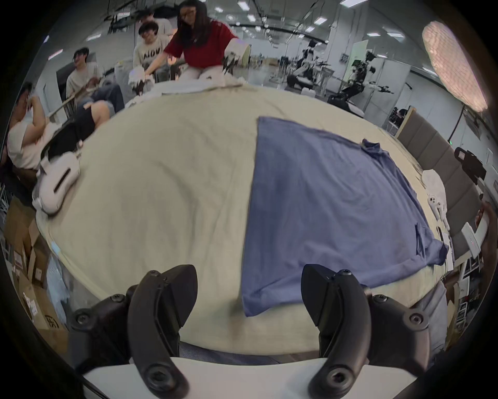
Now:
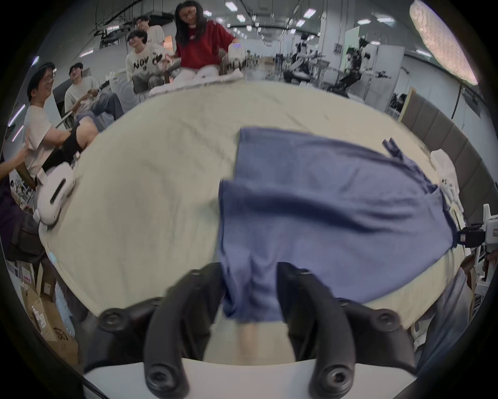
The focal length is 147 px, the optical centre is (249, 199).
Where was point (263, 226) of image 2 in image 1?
[270, 228]
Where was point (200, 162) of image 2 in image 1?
[213, 167]
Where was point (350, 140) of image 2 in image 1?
[345, 155]
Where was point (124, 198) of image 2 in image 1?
[139, 196]
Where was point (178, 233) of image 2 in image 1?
[198, 231]
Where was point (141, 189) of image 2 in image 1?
[157, 188]
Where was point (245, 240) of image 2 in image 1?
[256, 239]
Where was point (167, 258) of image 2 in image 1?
[188, 253]
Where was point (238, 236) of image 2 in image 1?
[250, 236]
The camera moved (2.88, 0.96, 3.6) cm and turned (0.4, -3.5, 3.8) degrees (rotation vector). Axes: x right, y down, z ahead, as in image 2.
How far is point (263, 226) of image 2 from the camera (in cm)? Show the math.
Same point in image 1: (270, 228)
Lens distortion: small
Corrected for the turn = (270, 228) rotated by (-0.4, 3.5, -3.8) degrees = (281, 228)
Shift in x = 281 − 263 = 18 px
Pixels from centre = 281 − 249 = 32 px
Depth = (focal length × move right − pixels from centre × move ahead) ÷ shift = (147 × 2.88 − 32 × 3.6) ÷ 18 = (423.36 − 115.2) ÷ 18 = 308.16 ÷ 18 = 17.1 cm
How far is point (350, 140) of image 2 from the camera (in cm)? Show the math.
Same point in image 1: (345, 155)
Lens distortion: too large to triangulate
Depth by eye ≈ 30.8 cm
